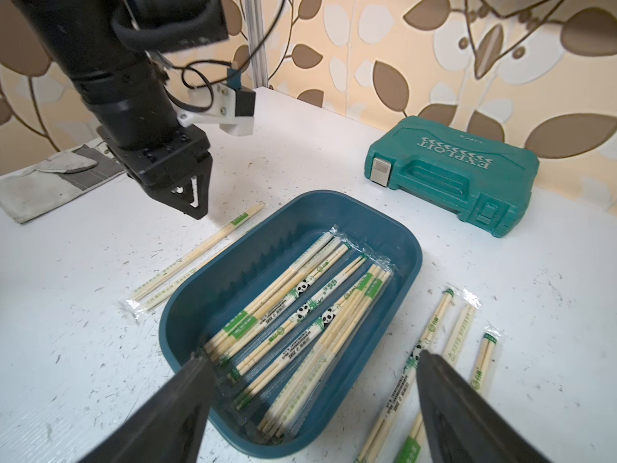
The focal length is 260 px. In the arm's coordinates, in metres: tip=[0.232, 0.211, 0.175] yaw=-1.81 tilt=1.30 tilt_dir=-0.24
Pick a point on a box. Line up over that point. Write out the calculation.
Box: at (375, 228)
Going straight down, the gripper lands at: (308, 443)
Gap right in the image ≈ 0.081 m
Gap up in the image ≈ 0.206 m
Image right, in the arm's axes = (cos(yaw), sin(yaw)) = (cos(-1.81), sin(-1.81)) = (-0.237, -0.972)
Image up, in the arm's axes = (-sin(yaw), cos(yaw)) = (0.972, -0.237)
Move = gap right · image right + gap up · image up = 0.081 · (-0.237, -0.972) + 0.206 · (0.972, -0.237) = (0.181, -0.128) m
New position = tip + move = (0.232, 0.211) + (0.181, -0.128) = (0.413, 0.083) m
Length of the move = √(0.181² + (-0.128)²) = 0.222 m
Lined up before the move (within 0.02 m)? 0.222 ≥ 0.02, so no
